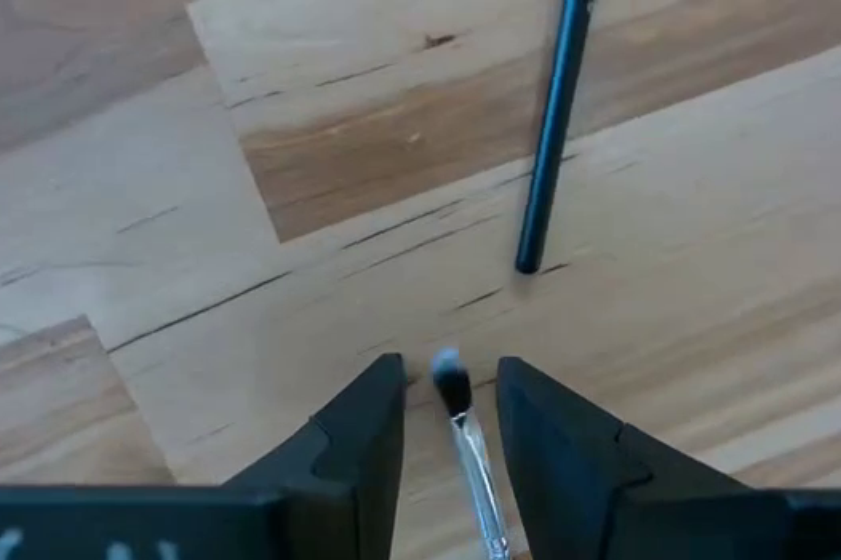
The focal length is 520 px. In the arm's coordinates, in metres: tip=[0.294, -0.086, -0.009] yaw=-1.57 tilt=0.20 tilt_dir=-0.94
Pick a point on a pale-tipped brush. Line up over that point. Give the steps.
Pale-tipped brush: at (467, 471)
Spot straight below the gripper: (459, 384)
Offset right in the picture ≈ 0.001 m
Offset up in the picture ≈ -0.018 m
Picture right, in the arm's axes = (cos(yaw), sin(yaw)) = (cos(-1.57), sin(-1.57)) = (0.001, -1.000)
Picture up, in the arm's axes = (-sin(yaw), cos(yaw)) = (1.000, 0.001)
Move = offset right × picture right + offset up × picture up = 0.001 × (0.001, -1.000) + (-0.018) × (1.000, 0.001) = (-0.018, -0.001) m
Target = tip + move = (0.294, -0.086) + (-0.018, -0.001) = (0.276, -0.087) m
Length of the move = √((-0.018)² + (-0.001)²) = 0.018 m
Lined up before moving (within 0.02 m)? 0.018 < 0.02, so yes
